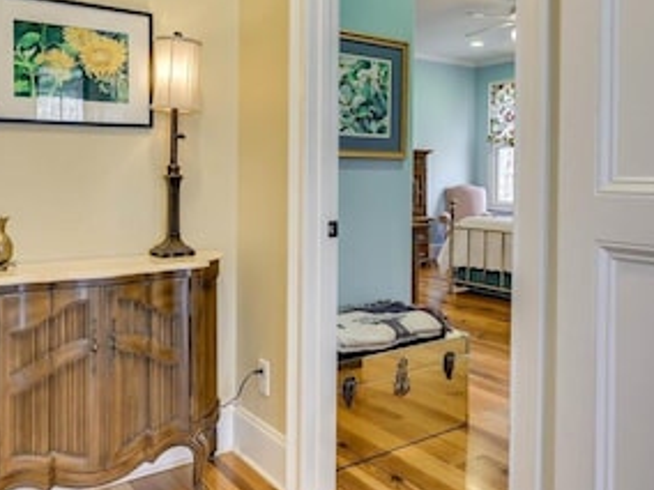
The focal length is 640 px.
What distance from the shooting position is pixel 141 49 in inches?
93.9

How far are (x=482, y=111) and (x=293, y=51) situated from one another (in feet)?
24.2

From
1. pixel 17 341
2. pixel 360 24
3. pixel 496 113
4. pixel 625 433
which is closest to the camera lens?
pixel 625 433

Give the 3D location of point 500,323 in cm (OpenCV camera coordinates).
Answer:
(134, 58, 481)

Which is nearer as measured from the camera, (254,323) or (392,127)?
(254,323)

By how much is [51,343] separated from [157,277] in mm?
346

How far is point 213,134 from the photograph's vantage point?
2.56 m

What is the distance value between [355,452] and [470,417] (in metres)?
0.64

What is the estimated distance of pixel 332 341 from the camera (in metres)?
2.26

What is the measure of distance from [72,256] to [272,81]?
0.92 metres

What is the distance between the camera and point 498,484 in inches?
92.2

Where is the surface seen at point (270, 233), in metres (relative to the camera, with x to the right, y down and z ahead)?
(-0.19, -0.05, 2.39)

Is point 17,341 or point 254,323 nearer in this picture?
point 17,341

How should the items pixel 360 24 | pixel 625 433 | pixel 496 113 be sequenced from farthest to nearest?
pixel 496 113 > pixel 360 24 > pixel 625 433

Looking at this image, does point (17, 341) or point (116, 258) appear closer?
point (17, 341)

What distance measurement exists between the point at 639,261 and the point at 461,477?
5.13ft

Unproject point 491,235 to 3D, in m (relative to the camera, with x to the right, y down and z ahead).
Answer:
(1.57, -0.10, 5.88)

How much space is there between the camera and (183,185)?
2.53 metres

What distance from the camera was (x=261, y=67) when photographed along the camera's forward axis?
2.41 meters

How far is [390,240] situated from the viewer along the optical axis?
11.0 ft

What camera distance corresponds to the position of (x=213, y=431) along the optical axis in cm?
235

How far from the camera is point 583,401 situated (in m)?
1.19

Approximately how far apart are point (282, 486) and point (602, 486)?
142 cm
